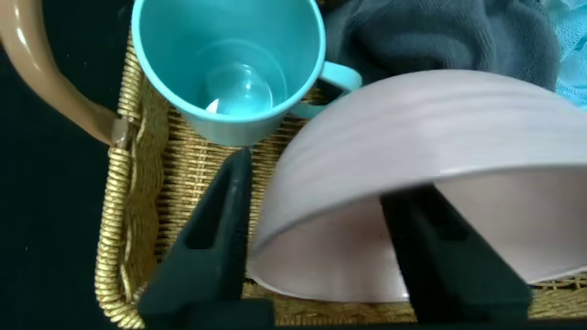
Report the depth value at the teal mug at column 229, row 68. 215 mm
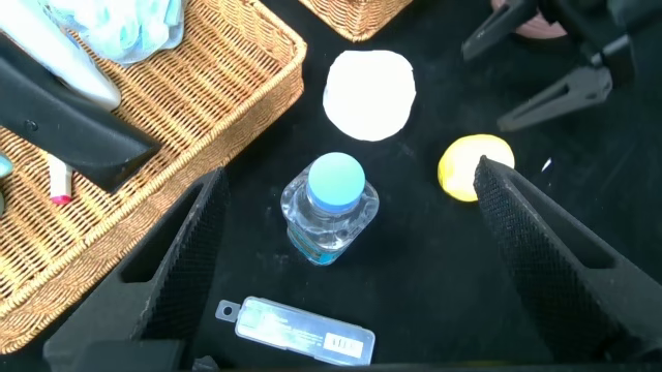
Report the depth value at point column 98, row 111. 282 mm
